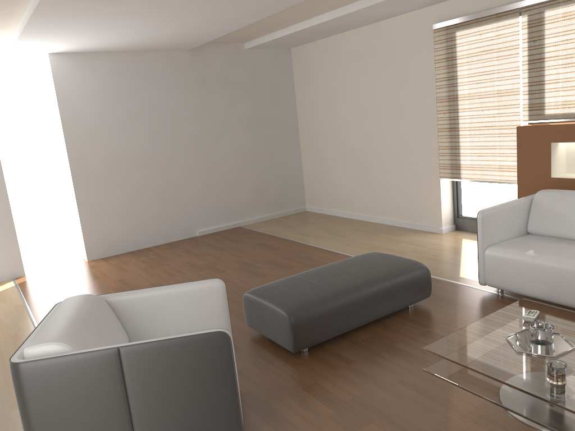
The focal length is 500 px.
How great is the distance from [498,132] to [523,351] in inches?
122

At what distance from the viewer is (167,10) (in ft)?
14.1

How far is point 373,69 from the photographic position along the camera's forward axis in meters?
6.21

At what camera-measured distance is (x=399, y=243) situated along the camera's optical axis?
5.57m

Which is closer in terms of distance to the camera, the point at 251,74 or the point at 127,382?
the point at 127,382

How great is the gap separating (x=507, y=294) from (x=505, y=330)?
4.36ft

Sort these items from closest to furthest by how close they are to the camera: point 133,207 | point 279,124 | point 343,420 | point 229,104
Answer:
point 343,420 < point 133,207 < point 229,104 < point 279,124

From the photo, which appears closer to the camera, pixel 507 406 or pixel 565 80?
pixel 507 406

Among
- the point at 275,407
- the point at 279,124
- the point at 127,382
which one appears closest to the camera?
the point at 127,382

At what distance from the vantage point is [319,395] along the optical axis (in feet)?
9.00

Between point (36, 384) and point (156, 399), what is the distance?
482 millimetres

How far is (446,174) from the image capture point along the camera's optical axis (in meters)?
5.56

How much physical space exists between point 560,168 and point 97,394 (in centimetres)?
430

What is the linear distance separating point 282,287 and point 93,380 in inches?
64.9

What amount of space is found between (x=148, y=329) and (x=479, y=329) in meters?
1.81

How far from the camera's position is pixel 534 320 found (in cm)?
267

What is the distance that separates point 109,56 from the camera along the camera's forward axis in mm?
6110

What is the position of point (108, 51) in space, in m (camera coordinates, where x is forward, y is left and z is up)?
(6.09, 2.19, 2.00)

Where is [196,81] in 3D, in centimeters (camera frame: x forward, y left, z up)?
(677, 123, 182)

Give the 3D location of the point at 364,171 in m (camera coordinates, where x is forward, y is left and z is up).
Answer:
(6.71, -1.03, 0.59)

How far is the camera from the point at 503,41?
4713 millimetres

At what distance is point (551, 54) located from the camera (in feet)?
14.3

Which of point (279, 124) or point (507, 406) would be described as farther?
point (279, 124)
